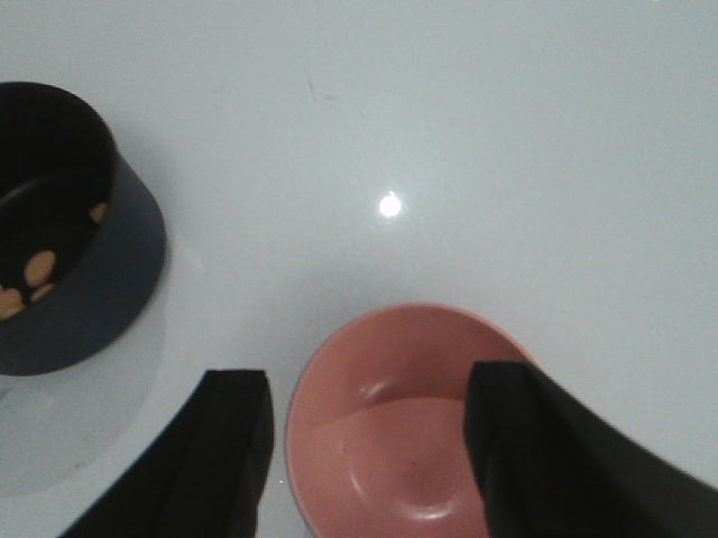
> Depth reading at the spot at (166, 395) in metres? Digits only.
0.35
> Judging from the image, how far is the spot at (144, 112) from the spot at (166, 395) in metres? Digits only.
0.23
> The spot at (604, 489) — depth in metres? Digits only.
0.07
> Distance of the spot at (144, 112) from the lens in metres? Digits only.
0.45
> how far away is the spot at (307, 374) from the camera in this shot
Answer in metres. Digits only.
0.29
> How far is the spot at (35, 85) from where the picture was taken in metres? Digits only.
0.35
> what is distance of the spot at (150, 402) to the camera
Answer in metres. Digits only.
0.34
